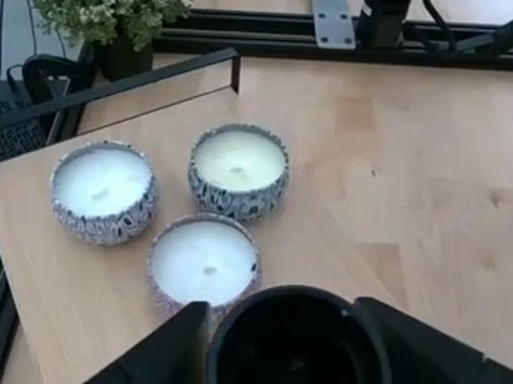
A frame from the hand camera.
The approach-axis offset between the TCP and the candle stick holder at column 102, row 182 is 17.5 cm.
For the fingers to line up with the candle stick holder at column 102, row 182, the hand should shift 8.7 cm to the left.
